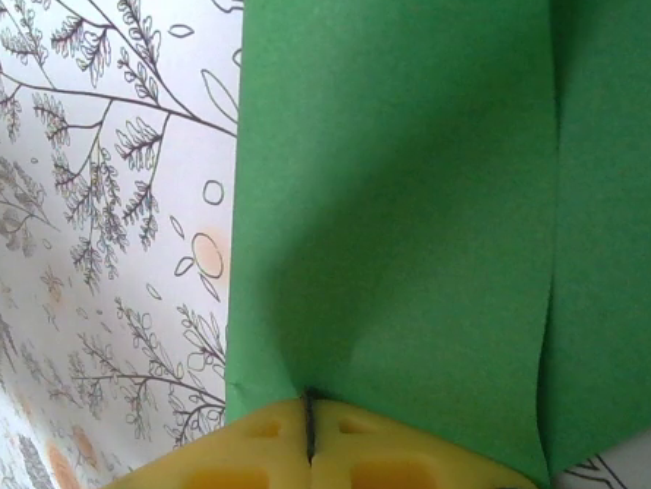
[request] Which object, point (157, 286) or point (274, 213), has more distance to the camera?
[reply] point (157, 286)
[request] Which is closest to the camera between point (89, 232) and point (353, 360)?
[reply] point (353, 360)
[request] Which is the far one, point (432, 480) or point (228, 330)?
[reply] point (228, 330)
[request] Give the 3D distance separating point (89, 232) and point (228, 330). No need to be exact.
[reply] around 2 inches
